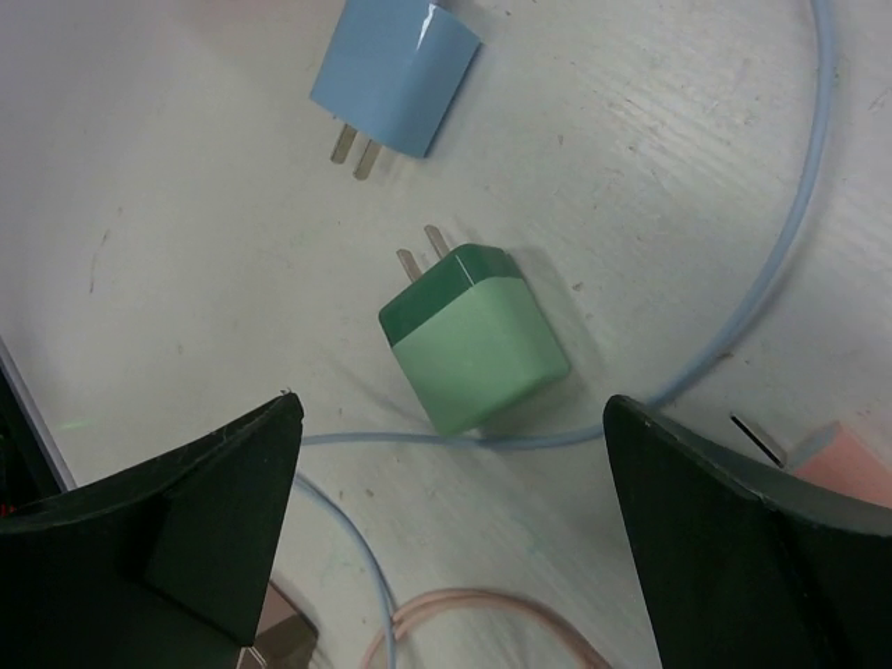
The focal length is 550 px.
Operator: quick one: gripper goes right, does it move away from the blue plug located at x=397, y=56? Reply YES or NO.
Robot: YES.
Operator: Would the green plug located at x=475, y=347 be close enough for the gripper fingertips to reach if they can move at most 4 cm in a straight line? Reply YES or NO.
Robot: YES.
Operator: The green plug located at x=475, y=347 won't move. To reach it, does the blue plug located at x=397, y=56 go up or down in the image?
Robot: Down.
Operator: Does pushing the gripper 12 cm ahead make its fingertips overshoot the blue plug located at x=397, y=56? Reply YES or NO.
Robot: YES.
